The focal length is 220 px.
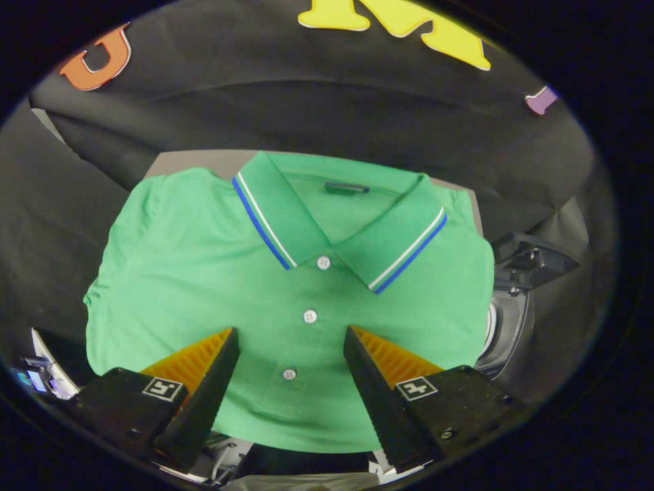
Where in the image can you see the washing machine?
(510,320)

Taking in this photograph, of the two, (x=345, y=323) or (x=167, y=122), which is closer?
(x=345, y=323)

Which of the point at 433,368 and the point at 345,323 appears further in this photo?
the point at 345,323

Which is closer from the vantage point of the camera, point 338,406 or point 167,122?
point 338,406

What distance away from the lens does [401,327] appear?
135mm

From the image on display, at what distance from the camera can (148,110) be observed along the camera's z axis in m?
0.369

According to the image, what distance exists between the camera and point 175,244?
154 millimetres

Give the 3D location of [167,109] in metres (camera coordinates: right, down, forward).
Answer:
(-0.458, -0.491, 0.398)

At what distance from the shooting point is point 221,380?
0.085m

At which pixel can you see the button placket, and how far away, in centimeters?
(310, 316), 13.7 centimeters

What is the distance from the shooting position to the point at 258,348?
128 mm

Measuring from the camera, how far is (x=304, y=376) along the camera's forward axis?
0.122 meters

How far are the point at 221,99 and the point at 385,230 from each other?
24.63 inches

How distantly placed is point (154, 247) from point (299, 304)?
0.142 meters

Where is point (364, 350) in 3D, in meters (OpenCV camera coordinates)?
(0.023, 0.065, 0.107)

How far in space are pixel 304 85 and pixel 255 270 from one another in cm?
51.7

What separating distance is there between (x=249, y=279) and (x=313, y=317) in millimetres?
54

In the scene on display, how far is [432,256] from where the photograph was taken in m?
0.152

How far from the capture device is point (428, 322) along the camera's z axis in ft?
0.446

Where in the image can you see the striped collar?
(274, 204)
